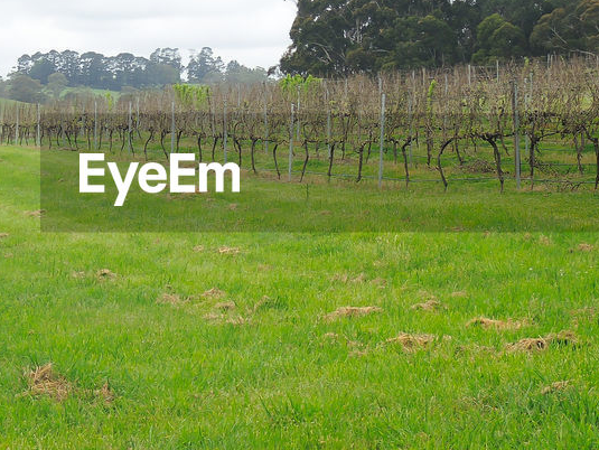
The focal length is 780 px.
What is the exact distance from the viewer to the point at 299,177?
24851 mm

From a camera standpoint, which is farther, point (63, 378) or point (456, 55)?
point (456, 55)

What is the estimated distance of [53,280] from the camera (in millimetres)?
9295

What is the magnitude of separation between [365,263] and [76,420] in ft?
17.5

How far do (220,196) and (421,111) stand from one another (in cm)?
1558

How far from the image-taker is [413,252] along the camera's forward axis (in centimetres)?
990

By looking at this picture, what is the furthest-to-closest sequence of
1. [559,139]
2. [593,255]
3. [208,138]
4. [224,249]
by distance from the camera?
[208,138] → [559,139] → [224,249] → [593,255]

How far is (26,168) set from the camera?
28158 millimetres

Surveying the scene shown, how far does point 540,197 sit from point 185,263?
943 centimetres

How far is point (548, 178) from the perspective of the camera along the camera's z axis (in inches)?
812

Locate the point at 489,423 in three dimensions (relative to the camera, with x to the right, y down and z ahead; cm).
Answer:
(106, 111, 457)

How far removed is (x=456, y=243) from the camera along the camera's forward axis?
34.0ft

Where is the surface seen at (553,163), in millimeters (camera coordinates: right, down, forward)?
(7473, -1849, 23553)

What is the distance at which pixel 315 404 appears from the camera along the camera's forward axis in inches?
196

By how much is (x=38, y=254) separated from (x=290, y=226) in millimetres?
4382

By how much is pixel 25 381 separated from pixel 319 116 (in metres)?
29.2

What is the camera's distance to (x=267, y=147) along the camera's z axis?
37.3 m

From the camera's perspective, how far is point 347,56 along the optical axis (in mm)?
61793

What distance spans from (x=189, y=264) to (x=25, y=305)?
2466 millimetres

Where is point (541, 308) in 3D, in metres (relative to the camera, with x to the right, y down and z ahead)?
(2.16, 0.73, 7.23)

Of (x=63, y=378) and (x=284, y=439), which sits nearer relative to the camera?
(x=284, y=439)

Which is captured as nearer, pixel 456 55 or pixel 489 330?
pixel 489 330

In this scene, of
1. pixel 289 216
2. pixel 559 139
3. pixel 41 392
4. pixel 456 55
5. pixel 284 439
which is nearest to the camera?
pixel 284 439
